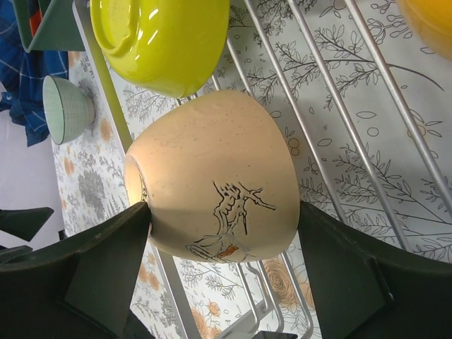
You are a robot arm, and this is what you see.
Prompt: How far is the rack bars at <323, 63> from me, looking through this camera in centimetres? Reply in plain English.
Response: Roughly 13.8 centimetres from the viewpoint.

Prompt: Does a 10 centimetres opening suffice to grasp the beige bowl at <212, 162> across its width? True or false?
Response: true

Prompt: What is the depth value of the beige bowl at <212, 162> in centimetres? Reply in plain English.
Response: Maybe 13.3 centimetres.

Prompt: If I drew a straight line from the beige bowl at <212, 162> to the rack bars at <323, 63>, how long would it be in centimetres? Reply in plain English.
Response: I get 7.4 centimetres.

